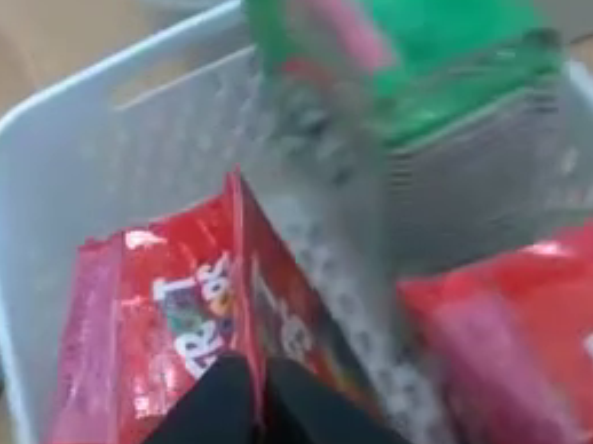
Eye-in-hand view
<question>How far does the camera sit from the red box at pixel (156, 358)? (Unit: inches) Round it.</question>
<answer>Approx. 5in.</answer>
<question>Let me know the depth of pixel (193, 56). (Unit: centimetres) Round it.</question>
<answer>Approx. 22cm.</answer>
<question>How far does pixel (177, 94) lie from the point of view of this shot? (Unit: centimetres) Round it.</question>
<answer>Approx. 22cm.</answer>
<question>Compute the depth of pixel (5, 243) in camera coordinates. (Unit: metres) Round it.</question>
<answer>Approx. 0.19m.</answer>
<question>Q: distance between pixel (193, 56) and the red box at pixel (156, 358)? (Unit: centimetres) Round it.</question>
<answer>Approx. 12cm.</answer>
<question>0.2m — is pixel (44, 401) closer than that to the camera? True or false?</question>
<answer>True.</answer>
